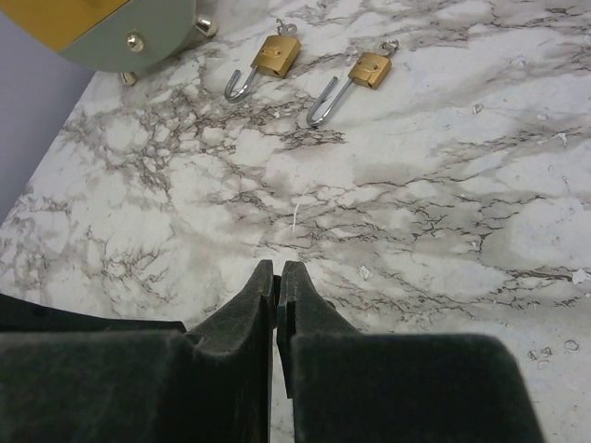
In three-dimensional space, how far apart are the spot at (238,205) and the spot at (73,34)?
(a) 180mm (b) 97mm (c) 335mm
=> (c) 335mm
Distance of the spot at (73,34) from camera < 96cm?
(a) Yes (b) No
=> (a) Yes
